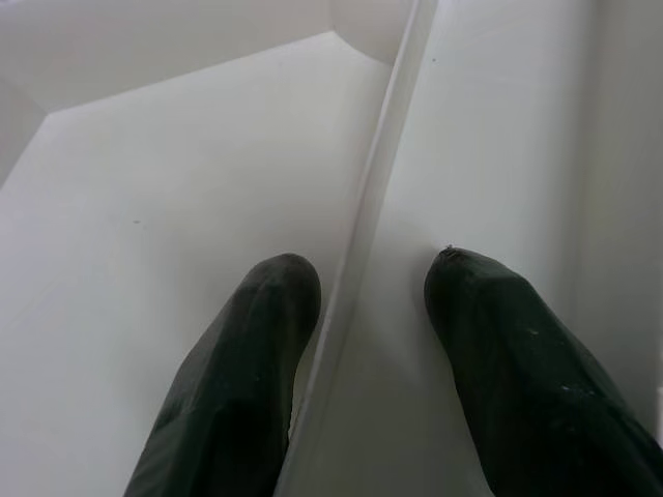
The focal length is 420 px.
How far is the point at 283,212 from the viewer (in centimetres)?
13.3

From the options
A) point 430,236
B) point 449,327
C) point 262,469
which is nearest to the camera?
point 262,469

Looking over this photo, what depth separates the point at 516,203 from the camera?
0.360 ft

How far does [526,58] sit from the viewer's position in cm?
13.7

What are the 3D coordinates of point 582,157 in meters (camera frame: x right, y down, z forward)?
(0.069, -0.025, 0.117)

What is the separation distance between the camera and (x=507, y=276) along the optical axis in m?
0.07

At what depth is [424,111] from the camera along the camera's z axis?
0.427 ft

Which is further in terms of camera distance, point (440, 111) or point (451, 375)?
point (440, 111)

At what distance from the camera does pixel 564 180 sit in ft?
0.36

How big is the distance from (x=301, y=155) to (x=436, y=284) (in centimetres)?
6.8

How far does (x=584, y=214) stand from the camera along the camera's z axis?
0.11 metres

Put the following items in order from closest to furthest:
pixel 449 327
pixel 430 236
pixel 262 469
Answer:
pixel 262 469, pixel 449 327, pixel 430 236

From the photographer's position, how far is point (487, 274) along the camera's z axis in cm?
7.6

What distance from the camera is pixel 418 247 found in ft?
0.37

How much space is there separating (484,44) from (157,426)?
150 millimetres

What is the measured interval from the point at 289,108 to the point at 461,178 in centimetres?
7.6

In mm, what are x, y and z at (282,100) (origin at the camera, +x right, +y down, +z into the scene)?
(-22, -58, 165)

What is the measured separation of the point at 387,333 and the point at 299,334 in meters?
0.03

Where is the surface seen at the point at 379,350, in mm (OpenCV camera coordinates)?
(10, 24, 99)

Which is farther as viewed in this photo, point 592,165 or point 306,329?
point 592,165

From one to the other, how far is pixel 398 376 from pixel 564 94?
99 mm

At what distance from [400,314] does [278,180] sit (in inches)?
2.48

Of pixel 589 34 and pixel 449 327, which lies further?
pixel 589 34
